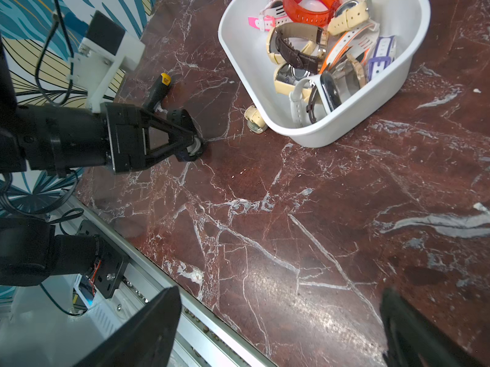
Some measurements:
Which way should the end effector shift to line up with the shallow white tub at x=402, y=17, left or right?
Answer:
right
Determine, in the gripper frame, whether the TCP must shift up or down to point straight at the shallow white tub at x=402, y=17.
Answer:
up
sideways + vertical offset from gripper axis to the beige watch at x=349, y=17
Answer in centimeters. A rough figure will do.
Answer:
7 centimeters to the right, 13 centimeters up
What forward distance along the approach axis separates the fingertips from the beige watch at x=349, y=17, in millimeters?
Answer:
186 millimeters
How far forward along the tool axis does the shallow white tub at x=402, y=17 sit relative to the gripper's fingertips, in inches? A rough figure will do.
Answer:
7 inches
